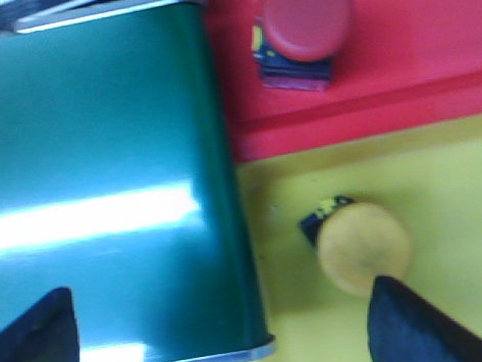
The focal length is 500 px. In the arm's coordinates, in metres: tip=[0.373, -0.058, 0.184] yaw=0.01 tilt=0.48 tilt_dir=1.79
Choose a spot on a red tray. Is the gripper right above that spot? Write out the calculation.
Red tray: pixel (448, 42)
Where the gripper would land: (250, 282)
Gap right in the picture ≈ 0.113 m
Gap up in the picture ≈ 0.126 m
Picture right, in the arm's axes = (cos(yaw), sin(yaw)) = (cos(0.01), sin(0.01)) = (1.000, 0.010)
Picture up, in the arm's axes = (-sin(yaw), cos(yaw)) = (-0.010, 1.000)
Move = gap right · picture right + gap up · picture up = 0.113 · (1.000, 0.010) + 0.126 · (-0.010, 1.000) = (0.112, 0.127) m
Target = tip + move = (0.373, -0.058) + (0.112, 0.127) = (0.485, 0.069) m
Length of the move = √(0.112² + 0.127²) = 0.169 m
Lined up (within 0.02 m)? 0.169 ≥ 0.02, so no
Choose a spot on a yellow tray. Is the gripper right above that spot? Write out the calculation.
Yellow tray: pixel (464, 181)
Where the gripper would land: (250, 282)
Gap right in the picture ≈ 0.118 m
Gap up in the picture ≈ 0.048 m
Picture right, in the arm's axes = (cos(yaw), sin(yaw)) = (cos(0.01), sin(0.01)) = (1.000, 0.010)
Picture up, in the arm's axes = (-sin(yaw), cos(yaw)) = (-0.010, 1.000)
Move = gap right · picture right + gap up · picture up = 0.118 · (1.000, 0.010) + 0.048 · (-0.010, 1.000) = (0.118, 0.049) m
Target = tip + move = (0.373, -0.058) + (0.118, 0.049) = (0.491, -0.009) m
Length of the move = √(0.118² + 0.049²) = 0.128 m
Lined up (within 0.02 m)? 0.128 ≥ 0.02, so no
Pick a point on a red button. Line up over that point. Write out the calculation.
Red button: pixel (308, 6)
Where the gripper would land: (250, 282)
Gap right in the picture ≈ 0.029 m
Gap up in the picture ≈ 0.114 m
Picture right, in the arm's axes = (cos(yaw), sin(yaw)) = (cos(0.01), sin(0.01)) = (1.000, 0.010)
Picture up, in the arm's axes = (-sin(yaw), cos(yaw)) = (-0.010, 1.000)
Move = gap right · picture right + gap up · picture up = 0.029 · (1.000, 0.010) + 0.114 · (-0.010, 1.000) = (0.028, 0.114) m
Target = tip + move = (0.373, -0.058) + (0.028, 0.114) = (0.401, 0.056) m
Length of the move = √(0.028² + 0.114²) = 0.117 m
Lined up to begin with (within 0.02 m)? 0.117 ≥ 0.02, so no
